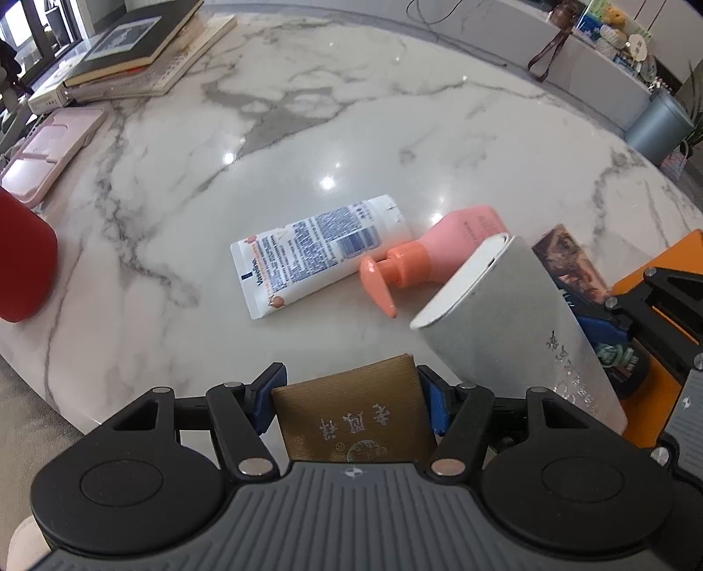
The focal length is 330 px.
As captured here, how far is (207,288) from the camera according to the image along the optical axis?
20.8 centimetres

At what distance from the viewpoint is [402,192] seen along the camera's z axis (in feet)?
0.83

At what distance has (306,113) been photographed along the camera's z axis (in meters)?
0.28

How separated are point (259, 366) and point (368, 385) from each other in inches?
4.00

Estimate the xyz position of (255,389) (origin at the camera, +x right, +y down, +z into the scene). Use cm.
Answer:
(-3.5, 3.4, 10.9)

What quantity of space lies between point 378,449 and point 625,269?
0.33m

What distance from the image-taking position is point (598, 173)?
31.0 cm

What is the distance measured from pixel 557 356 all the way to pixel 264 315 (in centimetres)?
16.7

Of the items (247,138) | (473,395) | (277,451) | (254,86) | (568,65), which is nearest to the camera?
(473,395)

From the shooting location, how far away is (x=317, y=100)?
0.29 metres

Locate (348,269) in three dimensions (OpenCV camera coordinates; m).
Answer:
(-0.003, -0.015, 0.203)

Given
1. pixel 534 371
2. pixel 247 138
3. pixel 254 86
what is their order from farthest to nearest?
1. pixel 254 86
2. pixel 247 138
3. pixel 534 371

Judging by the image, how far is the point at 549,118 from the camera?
335mm

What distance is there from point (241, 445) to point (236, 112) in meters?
0.31

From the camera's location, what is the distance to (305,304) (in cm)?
21.2

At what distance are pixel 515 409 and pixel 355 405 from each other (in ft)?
0.18

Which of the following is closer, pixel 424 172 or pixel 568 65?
pixel 424 172

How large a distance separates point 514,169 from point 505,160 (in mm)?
13

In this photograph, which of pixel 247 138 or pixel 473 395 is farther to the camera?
pixel 247 138

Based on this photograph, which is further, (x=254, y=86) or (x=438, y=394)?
(x=254, y=86)

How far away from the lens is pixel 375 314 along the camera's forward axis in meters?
0.21

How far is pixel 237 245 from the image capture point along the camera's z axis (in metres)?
0.22

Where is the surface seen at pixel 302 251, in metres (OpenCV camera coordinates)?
(-0.032, -0.027, 0.205)
